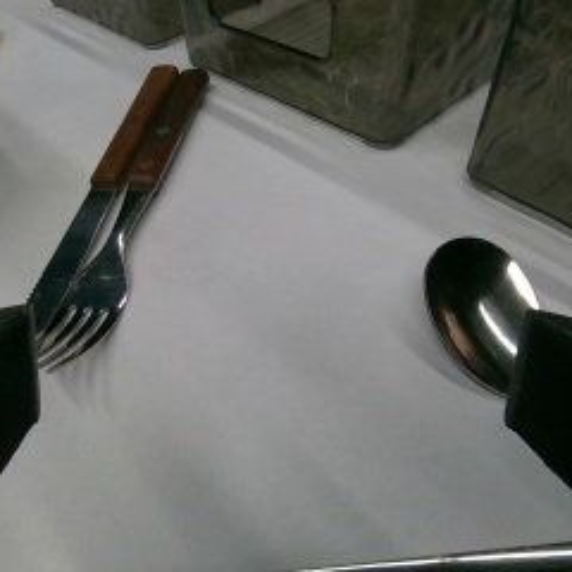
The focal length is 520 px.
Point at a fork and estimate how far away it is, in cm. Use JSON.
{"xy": [94, 303], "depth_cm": 18.9}
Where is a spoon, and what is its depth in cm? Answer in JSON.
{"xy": [480, 296], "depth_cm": 15.3}
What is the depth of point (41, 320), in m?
0.187
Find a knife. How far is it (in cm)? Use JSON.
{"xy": [108, 179], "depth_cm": 22.7}
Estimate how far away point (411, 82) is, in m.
0.212
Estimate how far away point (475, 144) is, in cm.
19.8
